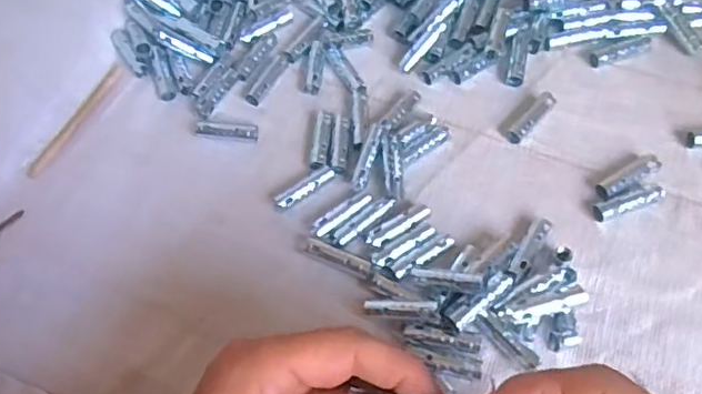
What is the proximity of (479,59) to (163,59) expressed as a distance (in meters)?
0.209

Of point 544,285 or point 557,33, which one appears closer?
point 544,285

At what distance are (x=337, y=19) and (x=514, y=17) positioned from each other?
119mm

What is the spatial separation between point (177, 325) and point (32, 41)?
0.195 meters

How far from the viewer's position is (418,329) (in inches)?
12.45

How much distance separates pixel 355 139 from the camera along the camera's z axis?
0.378m

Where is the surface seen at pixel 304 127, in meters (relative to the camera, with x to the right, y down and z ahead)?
(-0.030, -0.044, 0.390)

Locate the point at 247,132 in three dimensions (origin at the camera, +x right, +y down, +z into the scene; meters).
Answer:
(-0.065, -0.040, 0.380)

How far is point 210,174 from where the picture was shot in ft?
1.222

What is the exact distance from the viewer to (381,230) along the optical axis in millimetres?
345

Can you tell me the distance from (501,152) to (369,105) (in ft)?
0.283

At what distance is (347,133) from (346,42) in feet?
0.242

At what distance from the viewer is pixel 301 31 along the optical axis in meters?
0.423

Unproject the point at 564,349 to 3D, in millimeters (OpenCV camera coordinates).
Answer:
(107, 77, 321)

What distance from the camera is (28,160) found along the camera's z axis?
37.9 centimetres

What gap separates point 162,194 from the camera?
36.5cm

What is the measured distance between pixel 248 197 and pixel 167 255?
5.8cm

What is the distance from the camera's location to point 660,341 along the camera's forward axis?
327 millimetres

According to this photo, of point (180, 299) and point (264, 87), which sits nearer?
point (180, 299)

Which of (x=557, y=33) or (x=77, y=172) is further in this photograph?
(x=557, y=33)

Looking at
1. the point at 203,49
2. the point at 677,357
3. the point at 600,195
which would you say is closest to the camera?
the point at 677,357

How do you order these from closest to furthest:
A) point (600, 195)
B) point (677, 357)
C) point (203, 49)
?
point (677, 357), point (600, 195), point (203, 49)

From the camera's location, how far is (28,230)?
0.355 meters
